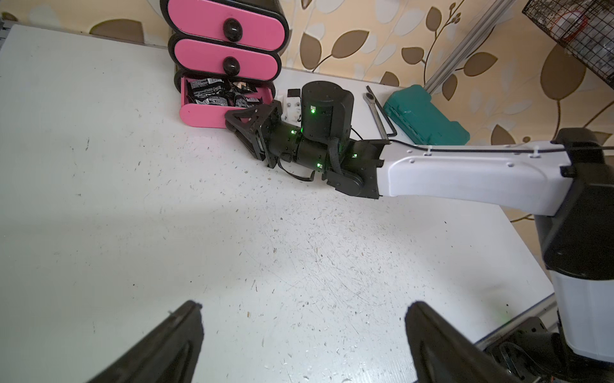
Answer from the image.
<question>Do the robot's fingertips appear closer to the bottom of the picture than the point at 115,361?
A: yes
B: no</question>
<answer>B</answer>
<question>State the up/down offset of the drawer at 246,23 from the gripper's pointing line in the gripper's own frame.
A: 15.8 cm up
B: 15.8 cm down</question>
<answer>A</answer>
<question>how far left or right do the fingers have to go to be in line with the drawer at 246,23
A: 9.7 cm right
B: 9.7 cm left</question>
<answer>B</answer>
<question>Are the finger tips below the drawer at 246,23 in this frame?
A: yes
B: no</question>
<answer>A</answer>
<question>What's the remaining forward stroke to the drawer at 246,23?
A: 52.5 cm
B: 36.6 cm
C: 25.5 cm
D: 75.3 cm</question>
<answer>B</answer>
